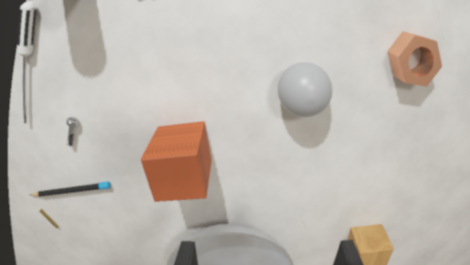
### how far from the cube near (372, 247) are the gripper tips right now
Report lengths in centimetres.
It's 21.2 centimeters.

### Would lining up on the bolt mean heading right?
No.

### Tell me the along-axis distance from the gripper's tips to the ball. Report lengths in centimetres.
The ball is 10.7 centimeters ahead.

